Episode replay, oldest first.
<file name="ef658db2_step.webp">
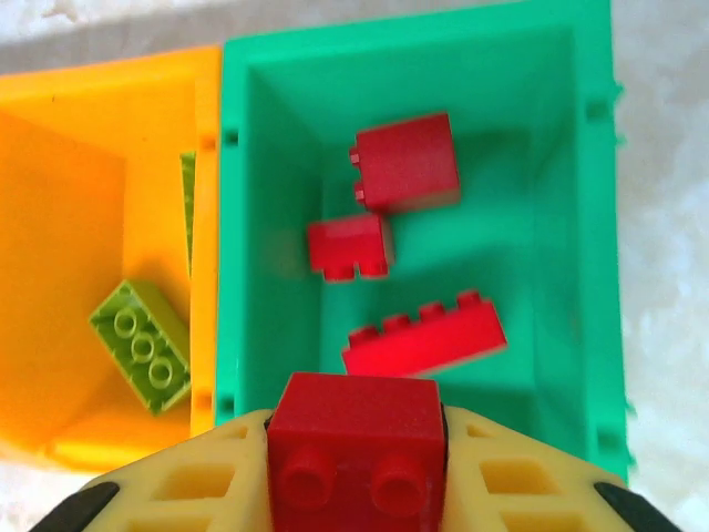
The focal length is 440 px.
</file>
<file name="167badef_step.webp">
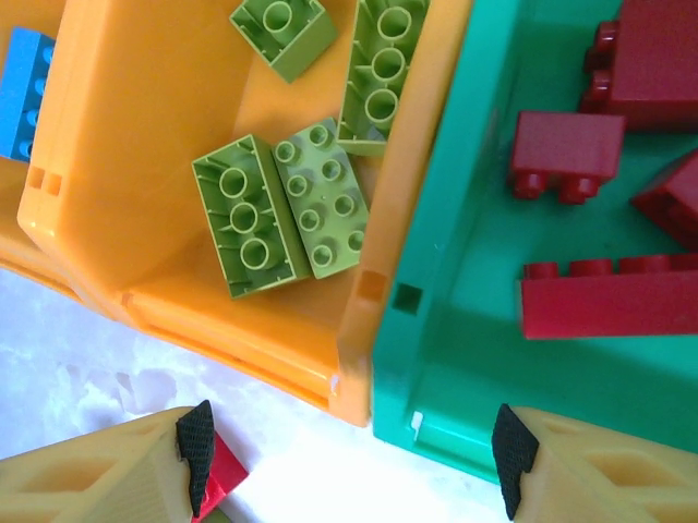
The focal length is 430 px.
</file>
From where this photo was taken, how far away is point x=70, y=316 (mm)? 243
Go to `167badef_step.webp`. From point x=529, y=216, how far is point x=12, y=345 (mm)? 297
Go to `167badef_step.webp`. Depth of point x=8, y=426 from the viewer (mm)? 258
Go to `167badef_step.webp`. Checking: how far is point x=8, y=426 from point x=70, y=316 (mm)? 85
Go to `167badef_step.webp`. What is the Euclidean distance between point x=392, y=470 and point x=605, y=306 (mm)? 111
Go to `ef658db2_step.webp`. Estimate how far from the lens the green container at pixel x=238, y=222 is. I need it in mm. 143
